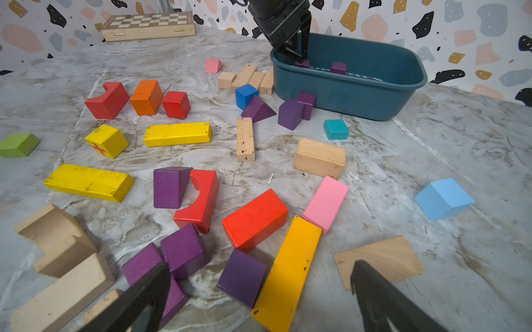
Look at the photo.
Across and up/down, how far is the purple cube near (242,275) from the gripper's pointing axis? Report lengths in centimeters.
1.6cm left, 5.1cm down

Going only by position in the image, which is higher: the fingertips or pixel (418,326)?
The fingertips

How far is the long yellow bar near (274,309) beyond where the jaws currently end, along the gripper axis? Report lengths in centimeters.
About 2.0cm

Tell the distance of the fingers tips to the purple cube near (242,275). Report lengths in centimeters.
About 6.2cm

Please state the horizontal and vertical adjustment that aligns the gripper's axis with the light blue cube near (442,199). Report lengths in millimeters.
184mm right, 28mm down

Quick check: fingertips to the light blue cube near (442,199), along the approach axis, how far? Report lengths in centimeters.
About 9.6cm

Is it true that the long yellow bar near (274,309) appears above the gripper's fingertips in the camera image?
No

